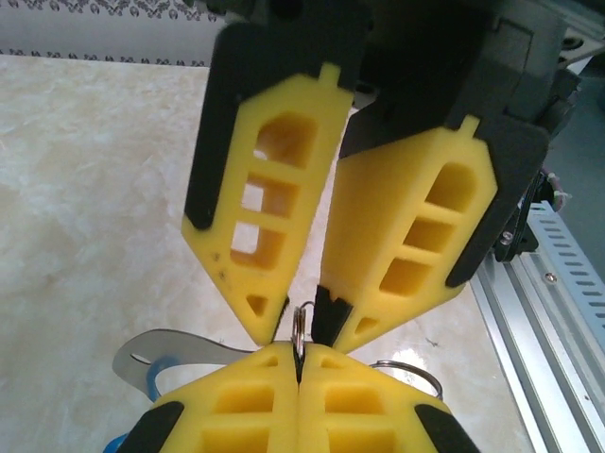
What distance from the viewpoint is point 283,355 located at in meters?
0.084

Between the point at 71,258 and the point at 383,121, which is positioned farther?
the point at 71,258

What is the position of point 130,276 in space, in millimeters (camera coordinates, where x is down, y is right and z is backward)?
(40, -138, -310)

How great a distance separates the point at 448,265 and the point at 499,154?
0.028 metres

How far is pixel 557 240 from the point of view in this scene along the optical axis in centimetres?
37.2

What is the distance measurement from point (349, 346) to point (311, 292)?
0.718ft

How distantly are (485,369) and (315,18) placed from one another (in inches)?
11.51

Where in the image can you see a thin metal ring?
(302, 321)

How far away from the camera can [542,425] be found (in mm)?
255

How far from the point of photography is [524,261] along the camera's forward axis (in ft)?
1.150

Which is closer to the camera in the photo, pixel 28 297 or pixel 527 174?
pixel 527 174

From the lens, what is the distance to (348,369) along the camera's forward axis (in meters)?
0.077

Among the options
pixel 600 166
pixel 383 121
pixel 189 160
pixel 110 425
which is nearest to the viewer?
pixel 383 121

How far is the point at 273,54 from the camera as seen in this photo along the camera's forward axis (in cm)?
6.6

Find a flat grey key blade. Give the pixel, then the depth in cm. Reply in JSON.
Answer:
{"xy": [180, 347], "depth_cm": 27.3}

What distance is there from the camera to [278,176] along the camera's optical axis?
74 millimetres

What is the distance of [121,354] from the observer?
0.266 meters

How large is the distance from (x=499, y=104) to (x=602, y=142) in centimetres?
57.3

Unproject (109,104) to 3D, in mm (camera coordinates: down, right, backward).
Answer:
(-161, -240, -474)
